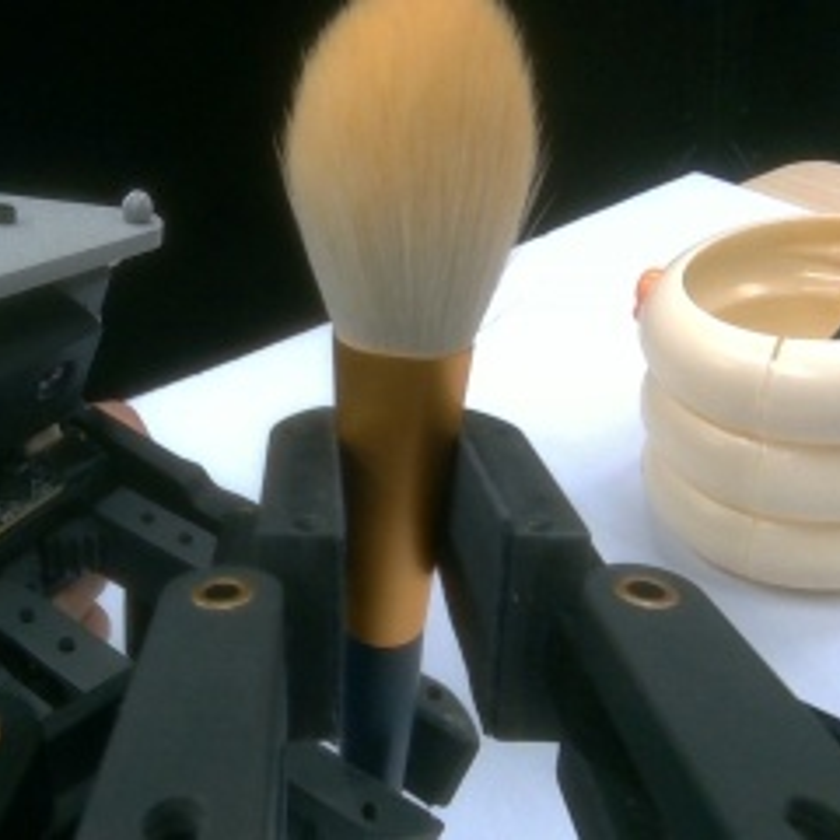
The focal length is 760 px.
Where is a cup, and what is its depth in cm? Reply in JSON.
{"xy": [820, 435], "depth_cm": 21.5}
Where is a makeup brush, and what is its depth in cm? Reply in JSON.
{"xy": [407, 145], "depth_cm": 7.3}
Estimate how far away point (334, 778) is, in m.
0.121
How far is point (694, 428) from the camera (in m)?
0.247
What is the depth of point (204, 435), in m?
0.424
